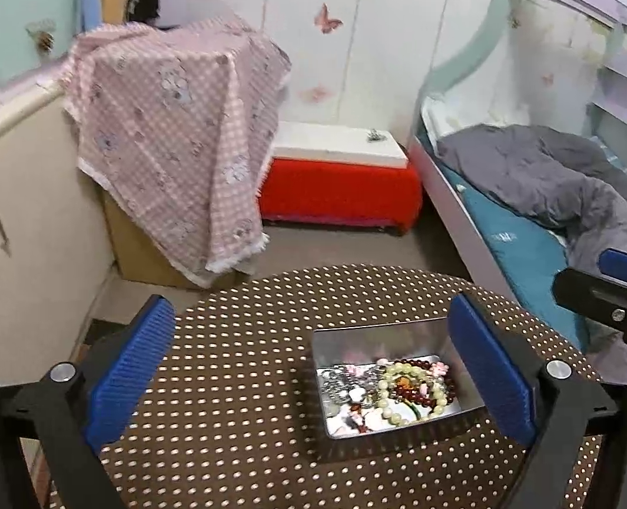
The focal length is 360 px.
> Please report the distance between the lens and point (196, 486). In centimetres, please.
22.8 cm
> Depth of point (401, 502) from the viewer (centimetres)?
23.6 cm
> is point (613, 208) more distant from the lens than point (290, 182)
(Y/N)
N
> Estimate the camera's range to point (388, 226). In centimetres, please.
162.5 cm
> Please report the distance between the lens and point (395, 121). In centimetres, please.
163.2 cm
> Quick one: depth of point (309, 273) (centimetres)?
42.5 cm
> Measure how far point (309, 273) and point (290, 182) are from each other. In centimetres, please.
105.1 cm
